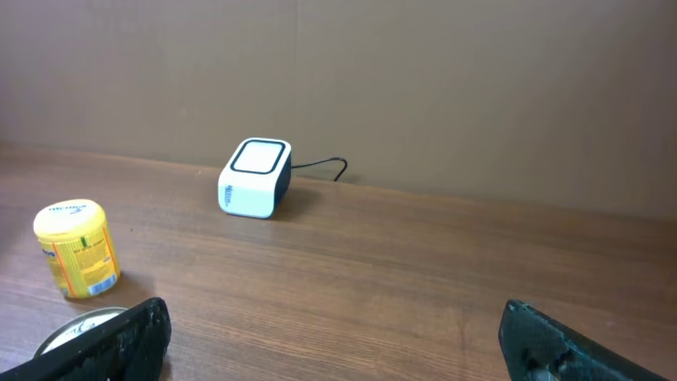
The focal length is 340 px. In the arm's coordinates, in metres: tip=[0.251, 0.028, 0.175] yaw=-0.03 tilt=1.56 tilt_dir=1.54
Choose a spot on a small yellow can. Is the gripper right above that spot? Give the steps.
Small yellow can: pixel (69, 223)
Where the gripper would land: below the image
Offset right in the image: about -0.252 m
Offset up in the image: about 0.210 m
Image right, in the arm's axes = (cos(yaw), sin(yaw)) = (cos(-0.03), sin(-0.03)) = (1.000, -0.030)
Image up, in the arm's axes = (-sin(yaw), cos(yaw)) = (0.030, 1.000)
Move = offset right * image right + offset up * image up = -0.252 * (1.000, -0.030) + 0.210 * (0.030, 1.000) = (-0.246, 0.218) m
Goal = tip + move = (0.251, 0.028) + (-0.246, 0.218) = (0.005, 0.246) m
Distance to move = sqrt((-0.246)^2 + 0.218^2) = 0.329 m
Lined up (within 0.02 m)? 0.329 >= 0.02, so no
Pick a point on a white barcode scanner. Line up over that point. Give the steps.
White barcode scanner: pixel (255, 178)
Where the gripper would land: below the image
Offset right in the image: about -0.114 m
Offset up in the image: about 0.394 m
Image right, in the arm's axes = (cos(yaw), sin(yaw)) = (cos(-0.03), sin(-0.03)) = (1.000, -0.030)
Image up, in the arm's axes = (-sin(yaw), cos(yaw)) = (0.030, 1.000)
Move = offset right * image right + offset up * image up = -0.114 * (1.000, -0.030) + 0.394 * (0.030, 1.000) = (-0.102, 0.397) m
Goal = tip + move = (0.251, 0.028) + (-0.102, 0.397) = (0.149, 0.425) m
Distance to move = sqrt((-0.102)^2 + 0.397^2) = 0.410 m
Lined up before the move (within 0.02 m)? 0.410 >= 0.02, so no
